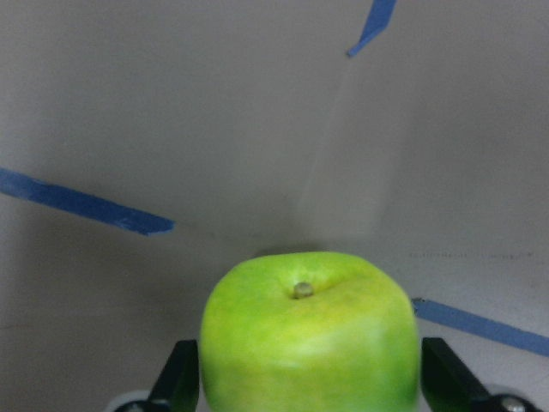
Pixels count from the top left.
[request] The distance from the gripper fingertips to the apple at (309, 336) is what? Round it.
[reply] 4 centimeters.
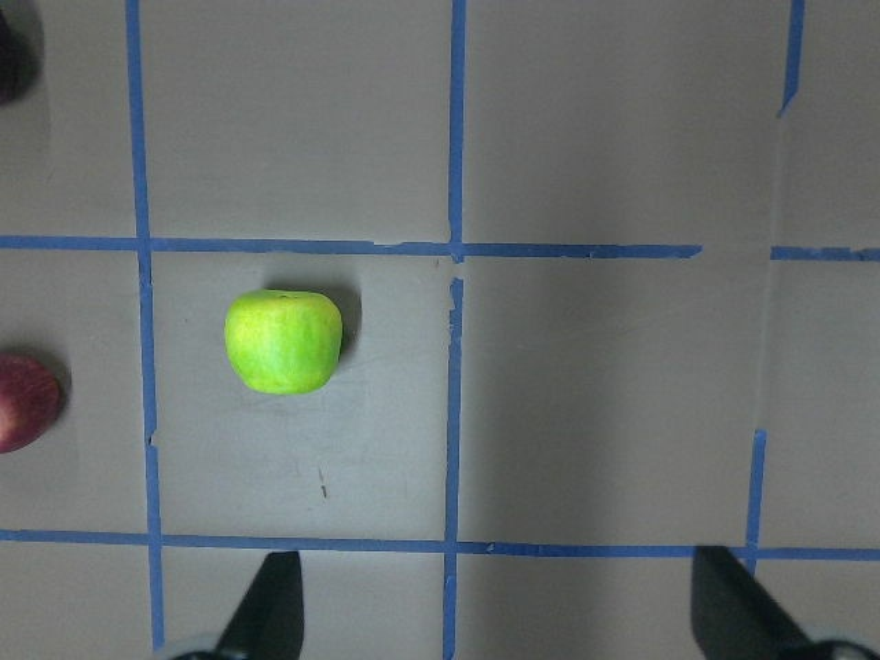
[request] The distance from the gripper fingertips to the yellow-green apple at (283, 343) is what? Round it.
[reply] 29 centimeters.
